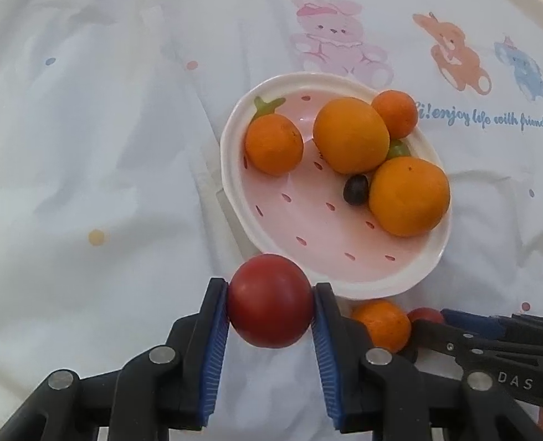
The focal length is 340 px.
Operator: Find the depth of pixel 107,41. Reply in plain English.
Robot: It's about 25.2 centimetres away.
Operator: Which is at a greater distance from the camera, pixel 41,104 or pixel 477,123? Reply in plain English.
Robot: The more distant is pixel 477,123.
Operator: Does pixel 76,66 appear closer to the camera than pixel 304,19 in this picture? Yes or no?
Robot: yes
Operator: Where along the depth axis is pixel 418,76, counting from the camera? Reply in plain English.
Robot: The depth is 32.8 centimetres.
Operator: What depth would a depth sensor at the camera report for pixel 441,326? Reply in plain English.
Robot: I'd say 19.6 centimetres.
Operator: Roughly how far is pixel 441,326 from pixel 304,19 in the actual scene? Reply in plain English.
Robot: It comes to 32.7 centimetres.
